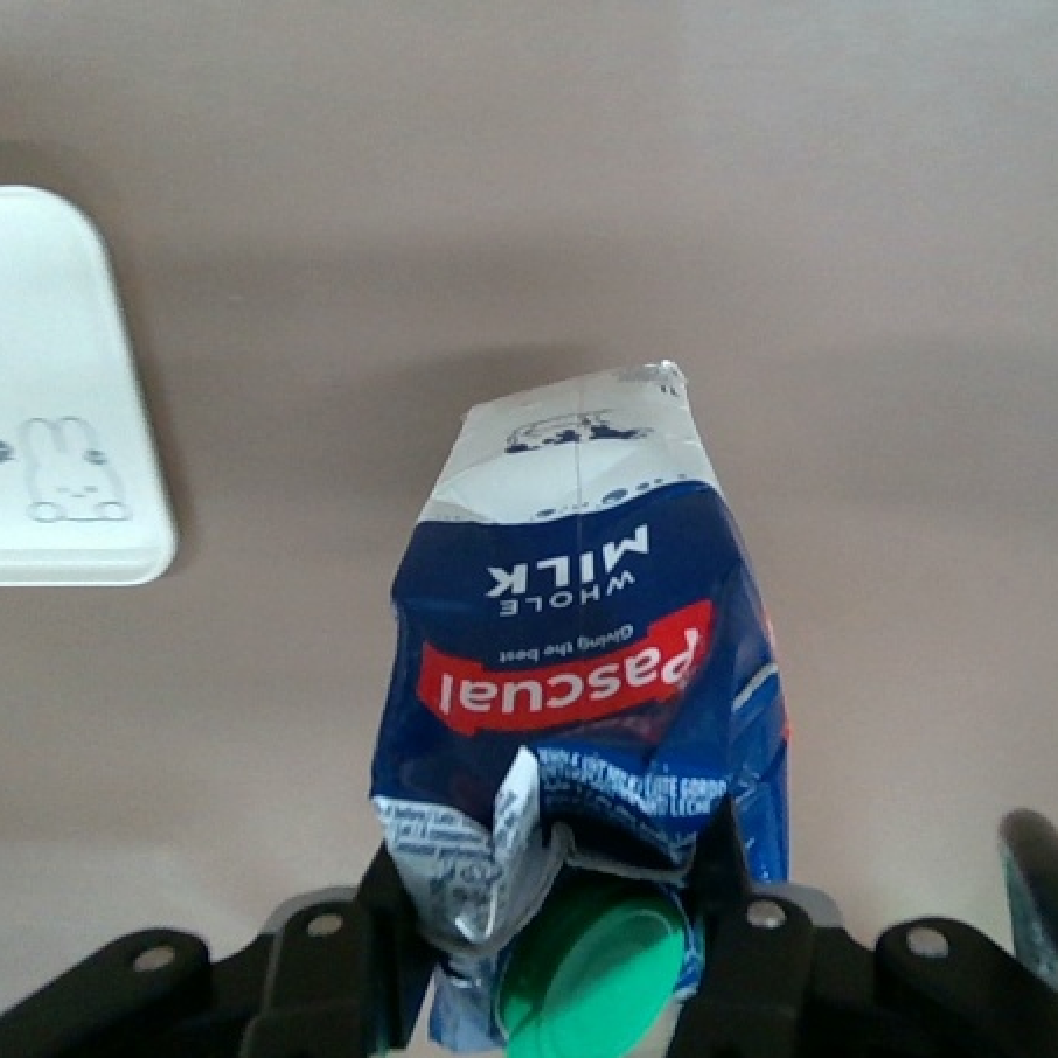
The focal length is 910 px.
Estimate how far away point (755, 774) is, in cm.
14.2
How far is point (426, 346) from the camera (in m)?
0.468
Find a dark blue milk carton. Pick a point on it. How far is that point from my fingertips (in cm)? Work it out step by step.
Where the fingertips would meet: at (567, 837), depth ≈ 16.4 cm
Dark blue milk carton: at (587, 697), depth ≈ 13.2 cm
Ahead = object depth - fingertip depth = 13.2 - 16.4 = -3.2 cm
Right of the fingertips ≈ 0.5 cm
Down from the fingertips ≈ -3.2 cm
Distance = √(ahead² + right² + down²) = √((-3.2)² + 0.5² + (-3.2)²) = 4.6 cm
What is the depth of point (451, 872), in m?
0.124
